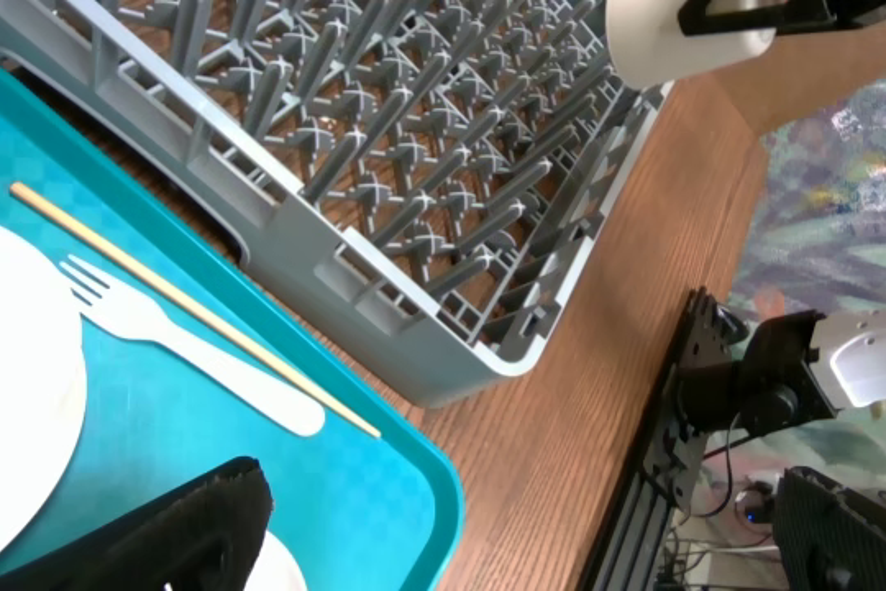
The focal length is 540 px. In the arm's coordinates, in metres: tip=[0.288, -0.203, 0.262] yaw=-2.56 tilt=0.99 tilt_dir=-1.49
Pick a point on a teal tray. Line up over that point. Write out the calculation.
Teal tray: at (366, 522)
Spot straight below the gripper: (237, 491)
Error right in the picture ~ 0.079 m
Error up in the picture ~ -0.017 m
Picture right, in the arm's axes = (cos(yaw), sin(yaw)) = (cos(-2.56), sin(-2.56)) = (-0.836, -0.549)
Picture up, in the arm's axes = (-sin(yaw), cos(yaw)) = (0.549, -0.836)
Move = error right * picture right + error up * picture up = 0.079 * (-0.836, -0.549) + (-0.017) * (0.549, -0.836) = (-0.075, -0.029) m
New position = tip + move = (0.288, -0.203) + (-0.075, -0.029) = (0.213, -0.232) m
Distance to move = sqrt((-0.075)**2 + (-0.029)**2) = 0.080 m
Lined up already (within 0.02 m)? 0.080 >= 0.02, so no
